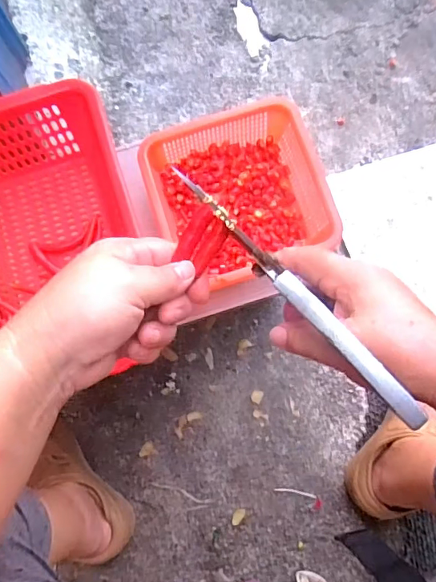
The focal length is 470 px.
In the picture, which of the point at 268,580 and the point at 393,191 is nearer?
the point at 268,580

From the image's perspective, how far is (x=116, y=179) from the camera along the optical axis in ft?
1.47

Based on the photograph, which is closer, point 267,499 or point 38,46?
point 267,499

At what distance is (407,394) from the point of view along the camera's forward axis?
0.795 feet

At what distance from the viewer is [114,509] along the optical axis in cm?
64.0

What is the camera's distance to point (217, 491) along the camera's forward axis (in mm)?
679

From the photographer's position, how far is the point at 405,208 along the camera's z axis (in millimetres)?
762

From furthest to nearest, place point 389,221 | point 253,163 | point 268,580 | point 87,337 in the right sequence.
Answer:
point 389,221
point 268,580
point 253,163
point 87,337

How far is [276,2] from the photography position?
33.68 inches

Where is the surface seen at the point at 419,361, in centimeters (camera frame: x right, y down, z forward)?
(10.2, 3.6, 23.8)

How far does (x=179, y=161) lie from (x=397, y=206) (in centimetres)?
41.4

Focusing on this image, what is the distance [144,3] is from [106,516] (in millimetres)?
852

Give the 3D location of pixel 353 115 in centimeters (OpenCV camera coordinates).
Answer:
(23.7, -30.7, 81.6)

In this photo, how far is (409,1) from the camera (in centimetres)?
86.9

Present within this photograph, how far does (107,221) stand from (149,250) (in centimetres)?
26.1

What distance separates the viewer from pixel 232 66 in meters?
0.82

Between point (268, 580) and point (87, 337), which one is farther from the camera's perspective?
point (268, 580)

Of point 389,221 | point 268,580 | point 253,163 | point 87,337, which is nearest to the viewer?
point 87,337

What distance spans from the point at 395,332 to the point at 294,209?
1.010 feet

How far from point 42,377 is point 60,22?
30.37 inches

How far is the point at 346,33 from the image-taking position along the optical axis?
848 mm

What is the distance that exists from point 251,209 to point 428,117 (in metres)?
0.49

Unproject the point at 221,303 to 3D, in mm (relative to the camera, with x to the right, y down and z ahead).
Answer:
(4, 14, 519)
